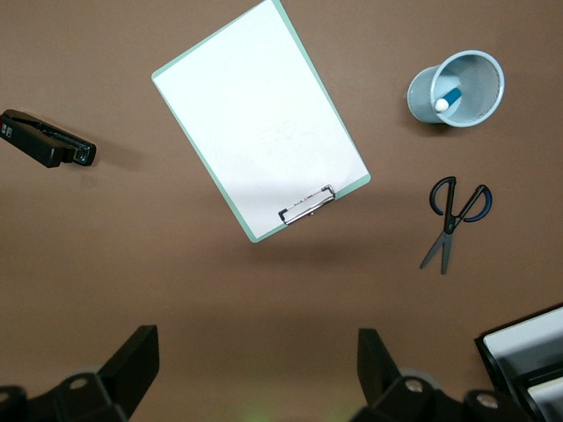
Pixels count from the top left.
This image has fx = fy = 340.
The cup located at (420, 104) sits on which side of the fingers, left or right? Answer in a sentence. To bring the tool in line with the cup located at (420, 104), nudge it right.
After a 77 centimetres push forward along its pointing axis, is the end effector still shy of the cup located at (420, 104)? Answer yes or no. no
